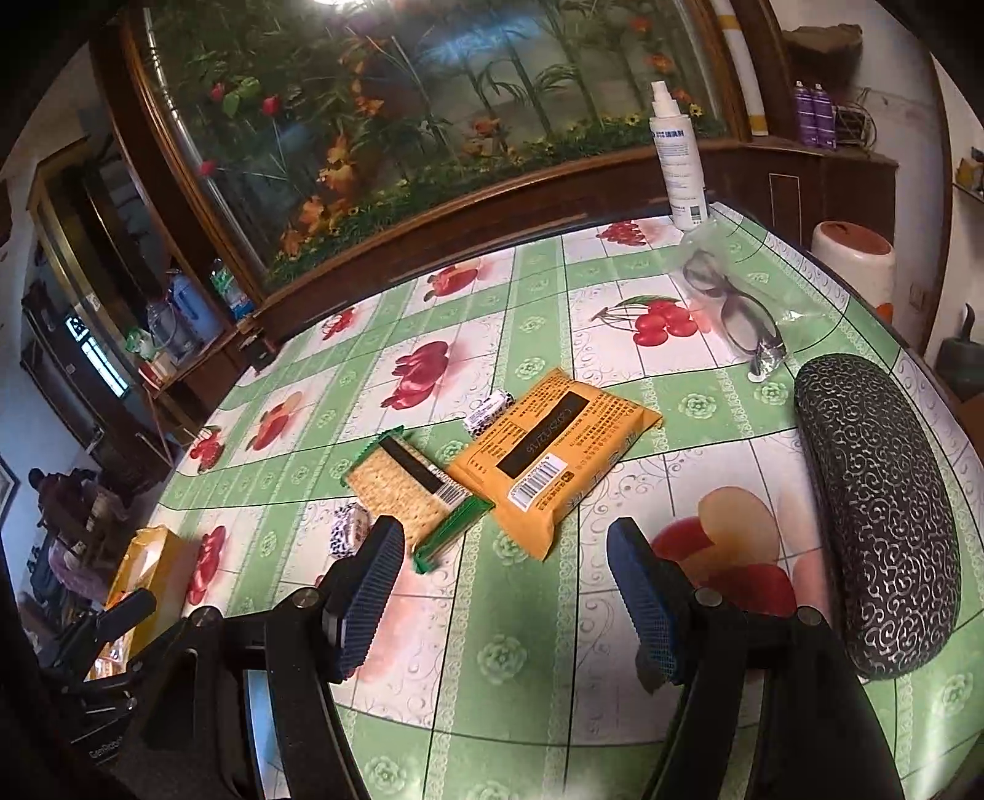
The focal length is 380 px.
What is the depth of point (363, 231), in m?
1.08
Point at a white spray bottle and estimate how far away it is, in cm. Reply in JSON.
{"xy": [671, 128], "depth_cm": 26.1}
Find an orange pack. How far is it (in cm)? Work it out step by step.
Pixel: (545, 454)
Edge pixels: (493, 515), (601, 390)
Size in pixels = sqrt((601 - 493)^2 + (515 - 390)^2) = 165 px
True size ≈ 8.8 cm
Depth = focal length * true size / size in pixels = 380 * 8.8 / 165 = 20.3 cm
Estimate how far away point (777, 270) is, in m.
0.22
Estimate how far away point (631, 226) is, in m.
0.39
